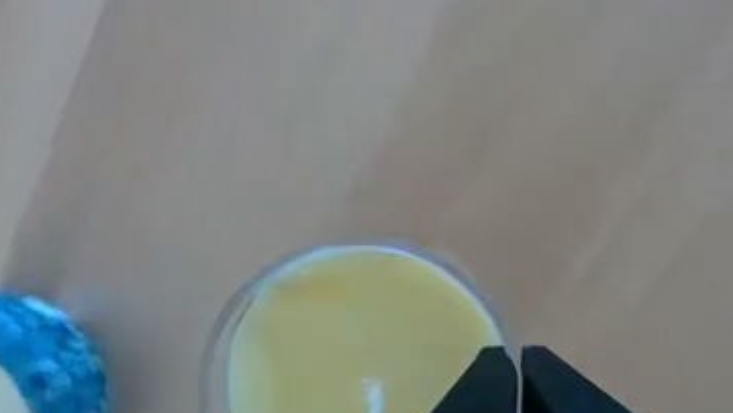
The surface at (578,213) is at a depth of 16.4 cm.
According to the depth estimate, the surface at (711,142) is 15.6 cm from the camera.
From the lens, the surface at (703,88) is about 15.6 cm away.
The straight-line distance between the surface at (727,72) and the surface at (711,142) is 1.7 cm.
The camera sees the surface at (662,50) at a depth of 15.7 cm.
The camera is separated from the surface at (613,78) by 16.0 cm.
